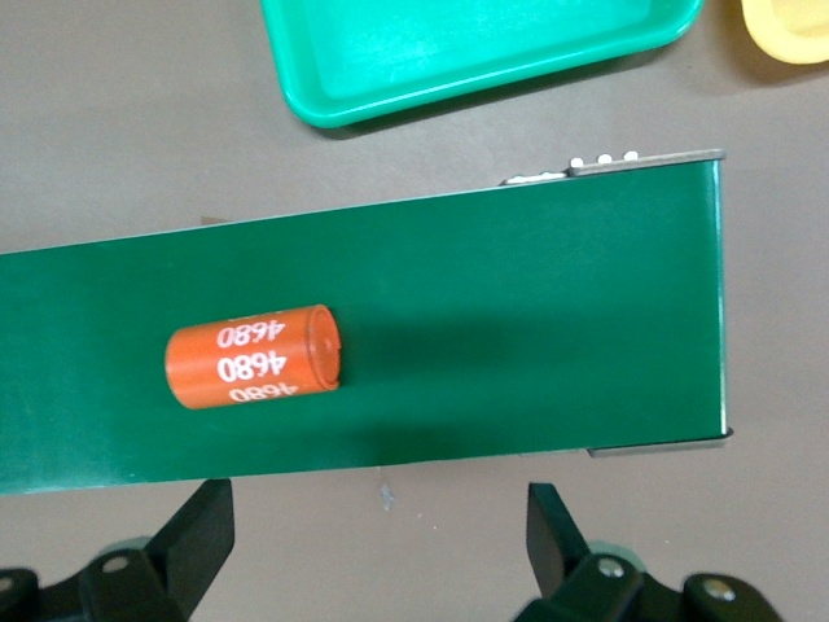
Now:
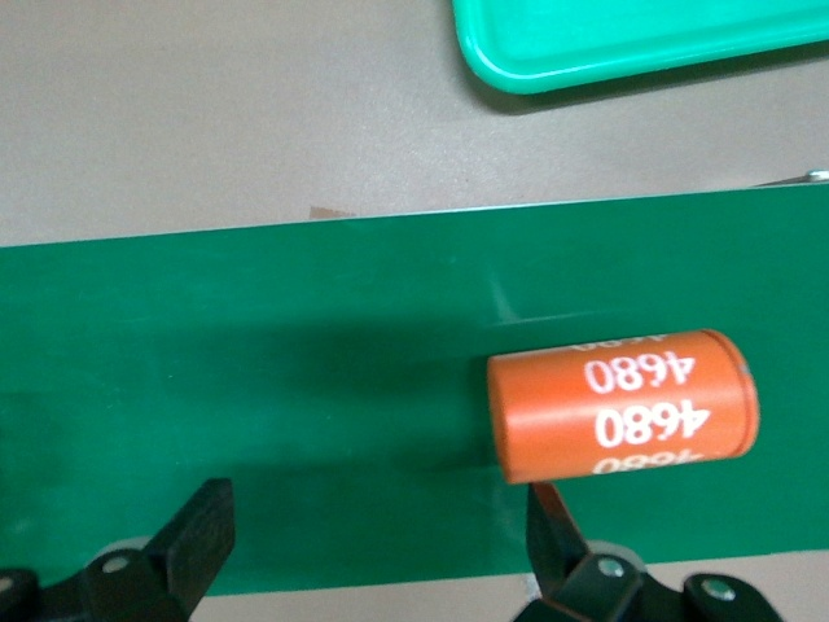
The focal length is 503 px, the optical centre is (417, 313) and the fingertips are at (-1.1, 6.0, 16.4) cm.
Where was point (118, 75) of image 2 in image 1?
[62, 131]
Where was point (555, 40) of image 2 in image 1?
[364, 82]
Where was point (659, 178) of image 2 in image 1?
[451, 179]
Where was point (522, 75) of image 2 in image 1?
[327, 114]
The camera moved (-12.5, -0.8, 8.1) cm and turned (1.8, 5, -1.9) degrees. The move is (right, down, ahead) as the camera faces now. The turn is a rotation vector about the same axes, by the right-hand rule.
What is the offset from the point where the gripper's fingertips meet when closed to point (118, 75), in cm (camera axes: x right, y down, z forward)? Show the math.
In image 1: (62, 131)
Lens distortion: small
Corrected for the turn = (62, 131) rotated by (-1.8, -5, 1.9) degrees = (3, 124)
Shift in x = 3 - 118 = -115 px
Pixels from centre = 3 - 417 = -414 px
Depth = (focal length × move right - pixels from centre × move ahead) / shift = (503 × (-12.5) - (-414) × 8.1) / (-115) = (-6287.5 - (-3353.4)) / (-115) = -2934.1 / (-115) = 25.5 cm
Right of the camera ≈ -15.3 cm
Down from the camera ≈ -12.2 cm
Offset = (right, down, depth) - fingertips = (-15.3, -12.2, 25.5) - (-1.1, 6.0, 16.4) = (-14.2, -18.2, 9.1) cm
Is that point where the fingertips would close? no
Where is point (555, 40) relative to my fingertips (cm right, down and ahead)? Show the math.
In image 1: (364, 82)
Lens distortion: small
Corrected for the turn = (364, 82) rotated by (-1.8, -5, 1.9) degrees = (328, 96)
Shift in x = 328 - 555 = -227 px
Pixels from centre = 328 - 417 = -89 px
Depth = (focal length × move right - pixels from centre × move ahead) / shift = (503 × (-12.5) - (-89) × 8.1) / (-227) = (-6287.5 - (-720.9)) / (-227) = -5566.6 / (-227) = 24.5 cm
Right of the camera = (x - centre x) × depth / focal length = (555 - 417) × 24.5 / 503 = 6.7 cm
Down from the camera = (y - centre y) × depth / focal length = (40 - 313) × 24.5 / 503 = -13.3 cm
Offset = (right, down, depth) - fingertips = (6.7, -13.3, 24.5) - (-1.1, 6.0, 16.4) = (7.8, -19.3, 8.1) cm
Is that point where the fingertips would close? no
